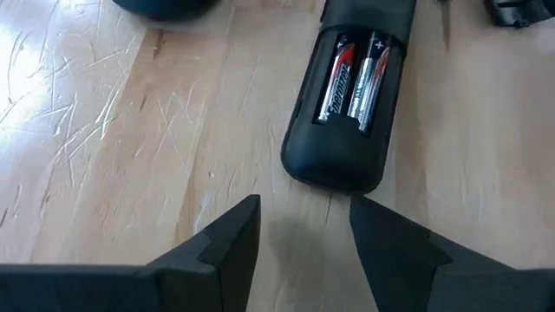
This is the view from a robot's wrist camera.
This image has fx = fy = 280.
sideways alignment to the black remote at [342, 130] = 1.5 centimetres to the right.
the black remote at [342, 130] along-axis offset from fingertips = 1.2 centimetres.
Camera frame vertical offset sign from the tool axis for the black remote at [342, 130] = Up.
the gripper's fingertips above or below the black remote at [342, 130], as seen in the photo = Below.
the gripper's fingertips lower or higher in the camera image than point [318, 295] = Higher.
